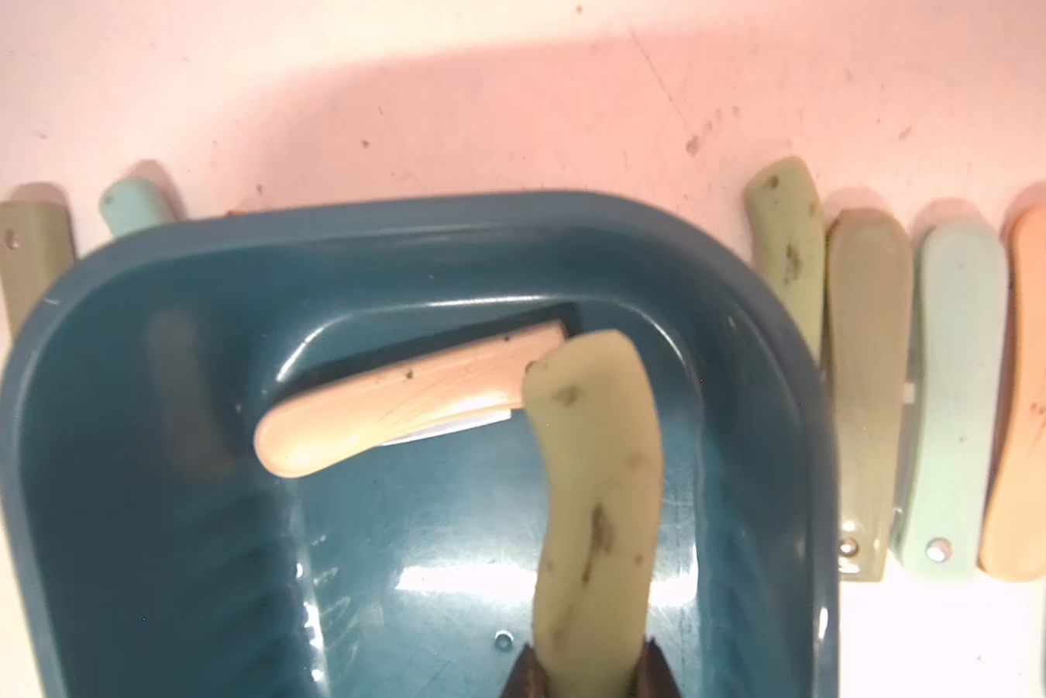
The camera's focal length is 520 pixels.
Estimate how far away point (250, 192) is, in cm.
16.0
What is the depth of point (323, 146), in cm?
15.7
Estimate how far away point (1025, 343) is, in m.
0.143
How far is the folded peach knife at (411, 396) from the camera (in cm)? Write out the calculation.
Real size: about 2.2 cm
Opposite edges: (401, 362), (423, 437)
Size in pixels = sqrt((423 - 401)^2 + (437 - 362)^2) = 78 px
Distance from the camera = focal length * real size / size in pixels = 520 * 2.2 / 78 = 14.7 cm
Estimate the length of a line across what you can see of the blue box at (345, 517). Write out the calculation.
Real size: about 17.9 cm
Opposite edges: (4, 517), (833, 517)
Size in pixels = 833 - 4 = 829 px
